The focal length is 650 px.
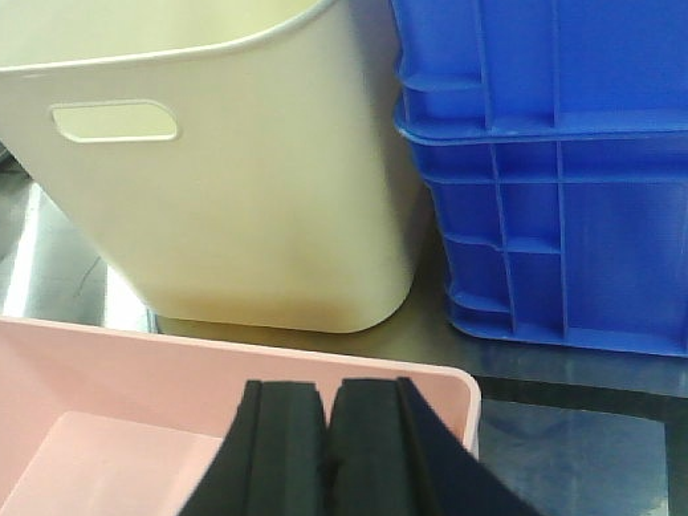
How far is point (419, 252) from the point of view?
502mm

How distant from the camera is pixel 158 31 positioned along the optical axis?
542mm

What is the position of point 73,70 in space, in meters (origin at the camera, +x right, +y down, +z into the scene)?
(-0.134, -0.093, 0.326)

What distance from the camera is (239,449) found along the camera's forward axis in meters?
0.09

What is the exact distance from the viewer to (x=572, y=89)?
0.986 ft

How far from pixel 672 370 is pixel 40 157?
15.43 inches

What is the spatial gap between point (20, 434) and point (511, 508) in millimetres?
445

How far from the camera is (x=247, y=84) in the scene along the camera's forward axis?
310 millimetres

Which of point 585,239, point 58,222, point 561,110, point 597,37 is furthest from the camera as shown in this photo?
point 58,222

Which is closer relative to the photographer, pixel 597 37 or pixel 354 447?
pixel 354 447

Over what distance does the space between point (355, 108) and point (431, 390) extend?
152mm

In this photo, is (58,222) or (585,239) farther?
(58,222)

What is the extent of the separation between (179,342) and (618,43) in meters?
0.25

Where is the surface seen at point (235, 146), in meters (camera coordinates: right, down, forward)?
(-0.057, -0.058, 0.341)

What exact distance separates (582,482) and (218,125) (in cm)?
27.1

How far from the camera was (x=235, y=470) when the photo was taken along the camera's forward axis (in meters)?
0.09

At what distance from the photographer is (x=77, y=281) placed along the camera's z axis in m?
0.58

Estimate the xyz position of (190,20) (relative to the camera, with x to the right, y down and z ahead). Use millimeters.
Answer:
(-135, -209, 577)

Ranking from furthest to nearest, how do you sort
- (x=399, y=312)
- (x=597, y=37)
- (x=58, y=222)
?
(x=58, y=222) → (x=399, y=312) → (x=597, y=37)

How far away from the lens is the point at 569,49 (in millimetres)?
287

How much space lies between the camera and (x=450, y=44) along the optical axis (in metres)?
0.30

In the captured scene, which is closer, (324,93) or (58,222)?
(324,93)

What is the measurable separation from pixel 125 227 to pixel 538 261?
10.12 inches
